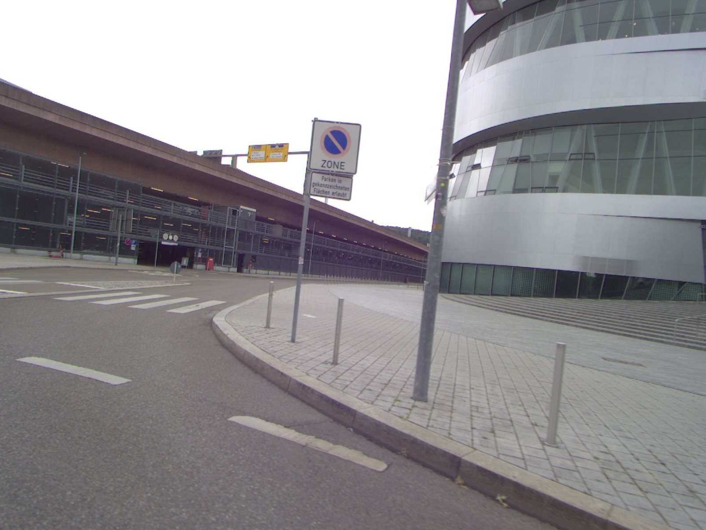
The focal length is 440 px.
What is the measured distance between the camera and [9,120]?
33343 millimetres

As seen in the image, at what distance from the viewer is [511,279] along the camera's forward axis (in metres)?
48.6

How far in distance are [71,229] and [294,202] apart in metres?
33.0

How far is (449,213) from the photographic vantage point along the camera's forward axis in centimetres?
504

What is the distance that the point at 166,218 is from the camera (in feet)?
156

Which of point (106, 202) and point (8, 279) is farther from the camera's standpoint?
point (106, 202)

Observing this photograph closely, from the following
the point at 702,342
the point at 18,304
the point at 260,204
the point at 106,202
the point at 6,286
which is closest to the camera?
the point at 18,304

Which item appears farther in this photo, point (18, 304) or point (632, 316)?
point (632, 316)

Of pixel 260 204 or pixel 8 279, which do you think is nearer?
pixel 8 279

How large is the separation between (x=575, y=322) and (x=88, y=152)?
42.4 m

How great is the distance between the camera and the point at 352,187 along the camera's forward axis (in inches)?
297

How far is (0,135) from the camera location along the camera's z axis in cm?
3312

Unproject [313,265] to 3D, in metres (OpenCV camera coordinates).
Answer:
(-6.17, 0.11, 66.98)

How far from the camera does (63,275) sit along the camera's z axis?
19434 mm

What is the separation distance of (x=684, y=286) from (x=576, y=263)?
9539 millimetres

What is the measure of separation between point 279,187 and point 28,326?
177 feet

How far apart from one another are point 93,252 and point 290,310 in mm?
29476

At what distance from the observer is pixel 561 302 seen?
129 ft

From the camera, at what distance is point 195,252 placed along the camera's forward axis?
45792 mm

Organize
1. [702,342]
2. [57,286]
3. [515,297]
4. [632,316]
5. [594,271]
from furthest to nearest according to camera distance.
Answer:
[515,297] > [594,271] > [632,316] > [702,342] > [57,286]

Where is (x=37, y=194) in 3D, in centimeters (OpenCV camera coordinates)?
(-2391, -513, 3180)

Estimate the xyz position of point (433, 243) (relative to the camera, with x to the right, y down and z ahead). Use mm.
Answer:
(891, -232, 4924)

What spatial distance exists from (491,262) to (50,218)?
4377cm
